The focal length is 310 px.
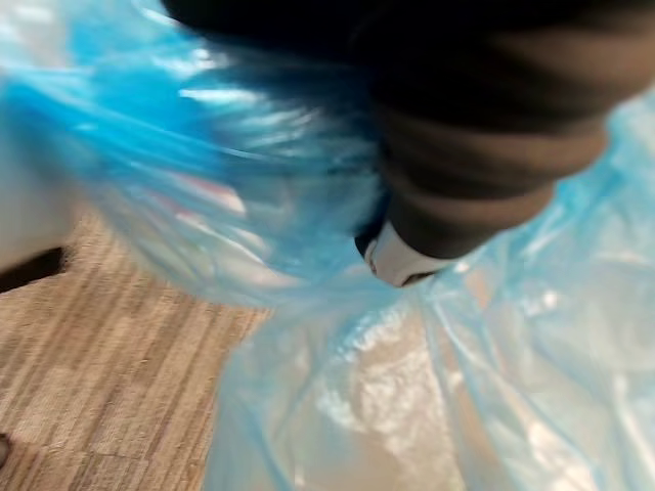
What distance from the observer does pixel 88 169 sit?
8.6 centimetres

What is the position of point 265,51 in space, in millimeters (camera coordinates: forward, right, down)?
(69, -16, -45)

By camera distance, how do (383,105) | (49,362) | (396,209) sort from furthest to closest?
(49,362)
(396,209)
(383,105)

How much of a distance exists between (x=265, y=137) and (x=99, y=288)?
56.0cm

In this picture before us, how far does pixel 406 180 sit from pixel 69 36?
0.385 ft

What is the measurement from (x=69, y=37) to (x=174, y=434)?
62.9cm

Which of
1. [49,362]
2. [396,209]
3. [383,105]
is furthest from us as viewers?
[49,362]

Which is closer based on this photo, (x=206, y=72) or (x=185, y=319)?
(x=206, y=72)

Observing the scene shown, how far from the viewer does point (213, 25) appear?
0.069m

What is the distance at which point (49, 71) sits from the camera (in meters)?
0.083

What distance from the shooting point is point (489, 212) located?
0.255 ft

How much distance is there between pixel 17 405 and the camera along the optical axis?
0.430 m

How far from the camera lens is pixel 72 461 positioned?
462 millimetres

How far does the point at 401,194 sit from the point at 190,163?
60 millimetres

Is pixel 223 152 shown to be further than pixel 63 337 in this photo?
No

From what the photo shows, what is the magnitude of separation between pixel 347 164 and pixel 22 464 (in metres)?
0.644

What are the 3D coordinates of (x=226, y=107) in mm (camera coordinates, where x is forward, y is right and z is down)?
(78, -28, -37)

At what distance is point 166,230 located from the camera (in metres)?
0.115

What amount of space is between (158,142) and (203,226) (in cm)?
3.3

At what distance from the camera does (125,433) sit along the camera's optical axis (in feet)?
1.659

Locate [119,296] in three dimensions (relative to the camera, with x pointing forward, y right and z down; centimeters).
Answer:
(51.6, -36.3, 6.9)

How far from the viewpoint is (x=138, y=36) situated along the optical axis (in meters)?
0.074
